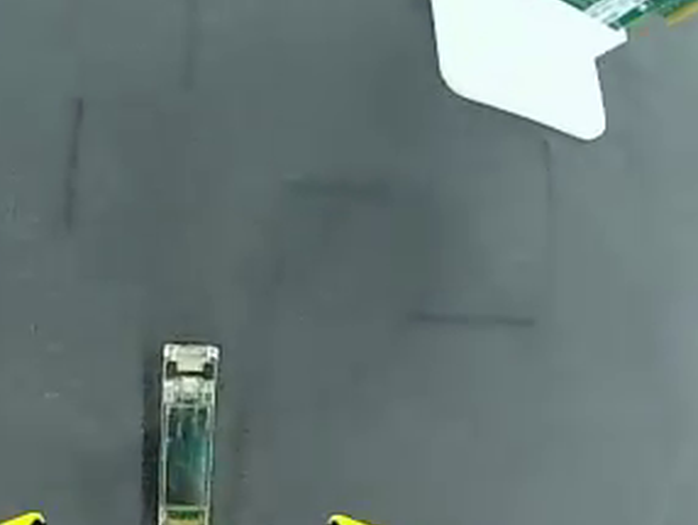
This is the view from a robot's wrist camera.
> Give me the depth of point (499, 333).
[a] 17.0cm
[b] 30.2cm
a
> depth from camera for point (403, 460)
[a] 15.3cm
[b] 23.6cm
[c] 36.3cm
a
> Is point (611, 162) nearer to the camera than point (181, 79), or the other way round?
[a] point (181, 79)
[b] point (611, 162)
a
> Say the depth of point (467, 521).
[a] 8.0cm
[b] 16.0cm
b
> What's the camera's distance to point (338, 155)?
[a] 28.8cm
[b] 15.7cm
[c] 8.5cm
b
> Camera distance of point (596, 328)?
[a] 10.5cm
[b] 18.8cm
b
